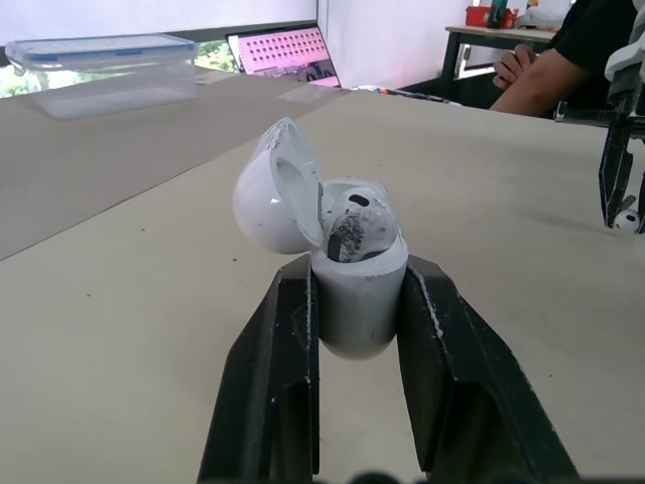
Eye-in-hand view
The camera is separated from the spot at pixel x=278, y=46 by 1.019 m.
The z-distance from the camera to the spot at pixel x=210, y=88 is 0.596 m.
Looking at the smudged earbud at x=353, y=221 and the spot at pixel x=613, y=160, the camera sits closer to the smudged earbud at x=353, y=221.
